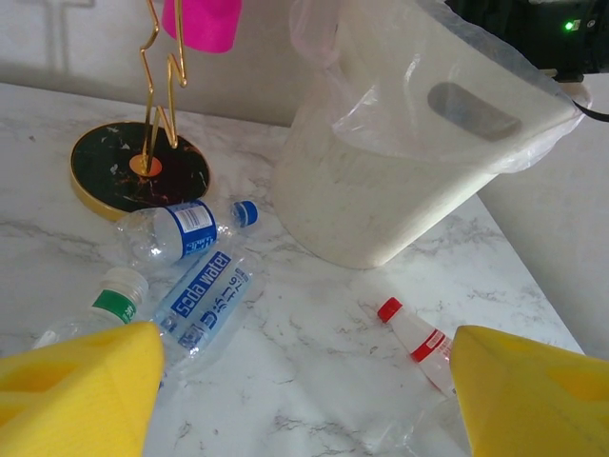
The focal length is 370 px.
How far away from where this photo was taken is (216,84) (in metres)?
0.56

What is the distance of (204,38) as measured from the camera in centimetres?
40.5

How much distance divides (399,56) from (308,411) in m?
0.33

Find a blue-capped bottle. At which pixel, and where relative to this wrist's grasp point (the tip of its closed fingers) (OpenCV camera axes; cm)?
(176, 231), offset (-12.4, -2.5, 26.5)

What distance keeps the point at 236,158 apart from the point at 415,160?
0.28m

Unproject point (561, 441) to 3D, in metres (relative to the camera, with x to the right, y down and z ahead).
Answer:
(0.040, 0.033, 0.056)

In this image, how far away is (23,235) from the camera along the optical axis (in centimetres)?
35.1

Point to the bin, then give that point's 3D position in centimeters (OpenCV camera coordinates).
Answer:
(381,190), at (8.0, -3.7, 38.3)

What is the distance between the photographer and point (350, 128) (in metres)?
0.32

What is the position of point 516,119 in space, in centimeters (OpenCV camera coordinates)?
(17.3, -8.7, 30.0)

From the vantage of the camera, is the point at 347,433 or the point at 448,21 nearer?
the point at 448,21

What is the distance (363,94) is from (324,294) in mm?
242

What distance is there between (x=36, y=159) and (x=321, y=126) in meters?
0.31

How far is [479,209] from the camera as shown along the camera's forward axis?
29.56 inches

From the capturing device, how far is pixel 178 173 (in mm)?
450

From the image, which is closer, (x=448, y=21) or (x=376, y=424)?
(x=448, y=21)

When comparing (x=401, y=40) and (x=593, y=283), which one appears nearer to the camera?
(x=401, y=40)

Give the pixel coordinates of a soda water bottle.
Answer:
(205, 298)

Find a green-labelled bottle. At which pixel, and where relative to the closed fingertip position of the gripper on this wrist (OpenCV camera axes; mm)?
[115,298], offset (-157, 30, 213)

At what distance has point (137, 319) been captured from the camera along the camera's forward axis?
34.8cm

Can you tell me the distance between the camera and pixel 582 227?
669 millimetres

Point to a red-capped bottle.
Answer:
(419, 337)
